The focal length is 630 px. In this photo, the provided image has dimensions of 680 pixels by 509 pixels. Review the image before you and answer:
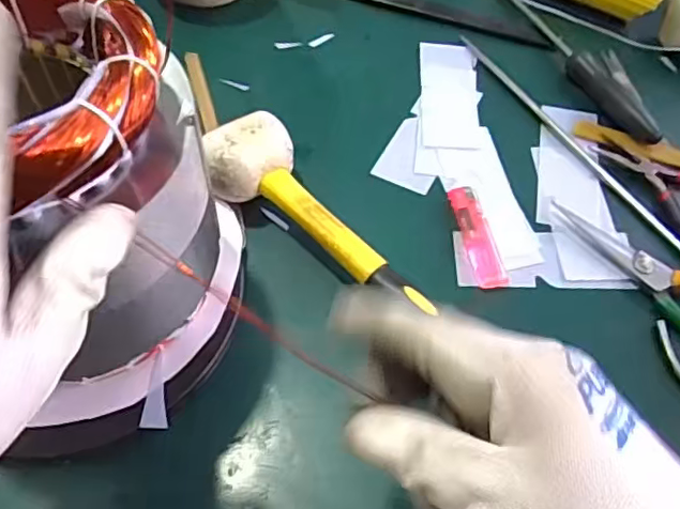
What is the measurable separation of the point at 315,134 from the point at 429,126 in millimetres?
89

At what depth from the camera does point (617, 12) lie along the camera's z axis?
0.55 m

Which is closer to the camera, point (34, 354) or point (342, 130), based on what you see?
point (34, 354)

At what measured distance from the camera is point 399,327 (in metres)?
0.22

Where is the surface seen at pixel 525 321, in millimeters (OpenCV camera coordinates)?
(122, 44, 407)

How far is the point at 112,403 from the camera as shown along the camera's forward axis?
0.35m

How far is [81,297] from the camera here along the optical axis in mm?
201

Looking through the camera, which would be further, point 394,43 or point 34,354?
point 394,43

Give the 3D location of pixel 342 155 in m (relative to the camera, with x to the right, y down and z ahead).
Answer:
(0.003, -0.075, 0.474)

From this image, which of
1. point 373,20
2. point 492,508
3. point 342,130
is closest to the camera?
point 492,508

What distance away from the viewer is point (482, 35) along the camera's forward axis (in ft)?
1.78

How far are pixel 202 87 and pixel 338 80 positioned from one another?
0.11 metres

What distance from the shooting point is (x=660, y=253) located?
0.41 meters

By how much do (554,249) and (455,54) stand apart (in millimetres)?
203

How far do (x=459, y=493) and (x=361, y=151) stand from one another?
1.052ft

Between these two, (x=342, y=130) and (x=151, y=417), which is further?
(x=342, y=130)

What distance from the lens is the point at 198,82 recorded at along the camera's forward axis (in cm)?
49.4

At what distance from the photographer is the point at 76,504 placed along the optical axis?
1.109ft

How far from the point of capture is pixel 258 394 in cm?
37.3

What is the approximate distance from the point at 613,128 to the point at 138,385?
0.39m

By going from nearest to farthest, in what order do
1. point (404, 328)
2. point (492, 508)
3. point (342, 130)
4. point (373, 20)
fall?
point (492, 508), point (404, 328), point (342, 130), point (373, 20)

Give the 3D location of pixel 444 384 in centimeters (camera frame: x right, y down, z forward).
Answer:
(3.6, 4.3, 21.0)

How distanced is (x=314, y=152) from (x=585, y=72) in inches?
9.24
